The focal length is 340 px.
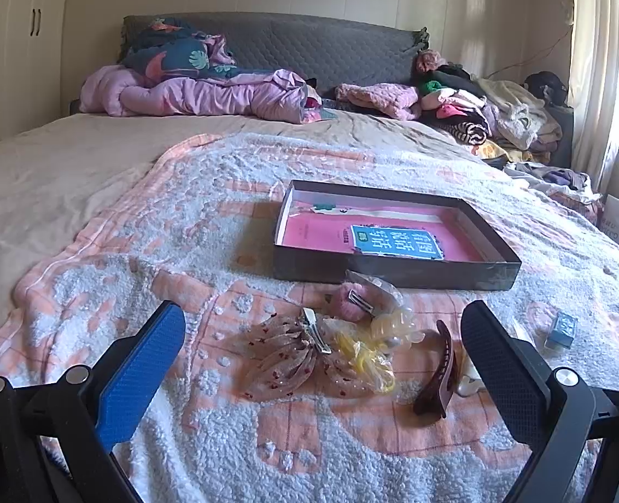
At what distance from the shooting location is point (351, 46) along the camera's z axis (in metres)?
1.896

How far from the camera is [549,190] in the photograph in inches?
48.50

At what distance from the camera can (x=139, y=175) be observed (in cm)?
61.5

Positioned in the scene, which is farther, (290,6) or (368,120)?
(290,6)

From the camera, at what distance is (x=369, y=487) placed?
184 mm

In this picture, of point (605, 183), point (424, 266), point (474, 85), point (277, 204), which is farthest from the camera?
point (474, 85)

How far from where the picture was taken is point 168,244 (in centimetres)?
40.1

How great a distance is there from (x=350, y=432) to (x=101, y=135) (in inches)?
44.25

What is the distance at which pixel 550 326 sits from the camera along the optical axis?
31.4cm

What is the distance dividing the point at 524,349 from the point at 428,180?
0.755 metres

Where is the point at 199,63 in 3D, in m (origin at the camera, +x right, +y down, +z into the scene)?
(-0.514, -0.843, 1.310)

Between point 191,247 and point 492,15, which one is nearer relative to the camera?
point 191,247

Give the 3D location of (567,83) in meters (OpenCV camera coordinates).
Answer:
(1.665, -1.024, 1.488)

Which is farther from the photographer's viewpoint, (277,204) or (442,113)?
(442,113)

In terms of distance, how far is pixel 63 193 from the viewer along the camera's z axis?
0.504 meters

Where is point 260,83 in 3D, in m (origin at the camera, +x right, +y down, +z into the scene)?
(-0.219, -0.720, 1.322)

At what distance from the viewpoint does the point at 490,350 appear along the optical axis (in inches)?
3.37

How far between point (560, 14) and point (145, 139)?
8.388 feet

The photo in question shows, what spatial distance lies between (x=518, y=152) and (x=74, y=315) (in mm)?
2038

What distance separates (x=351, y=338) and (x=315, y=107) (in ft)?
5.771

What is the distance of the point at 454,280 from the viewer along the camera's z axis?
1.182ft

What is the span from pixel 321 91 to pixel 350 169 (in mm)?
1491

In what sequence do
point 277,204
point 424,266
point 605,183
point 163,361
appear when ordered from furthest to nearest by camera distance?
point 605,183 > point 277,204 > point 424,266 > point 163,361
